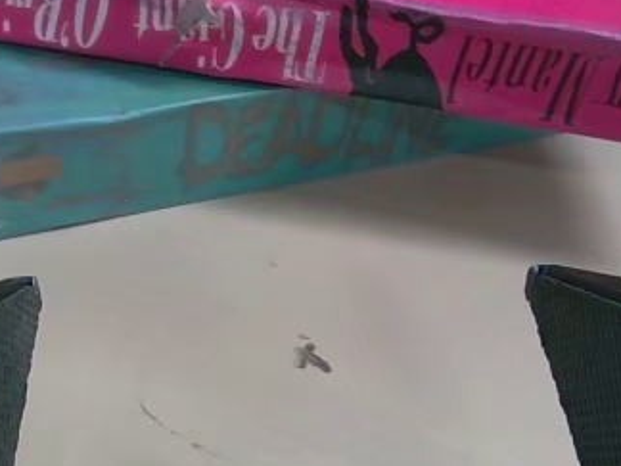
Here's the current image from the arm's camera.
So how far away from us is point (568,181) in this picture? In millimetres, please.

Maybe 225 mm.

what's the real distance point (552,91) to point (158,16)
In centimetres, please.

About 9.2 cm.

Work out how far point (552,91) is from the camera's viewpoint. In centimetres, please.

Approximately 18.2 cm.

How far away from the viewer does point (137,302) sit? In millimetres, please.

161 mm from the camera.

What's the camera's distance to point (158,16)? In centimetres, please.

Point (158,16) sits about 17.0 cm away.

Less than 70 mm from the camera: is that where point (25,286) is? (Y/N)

N

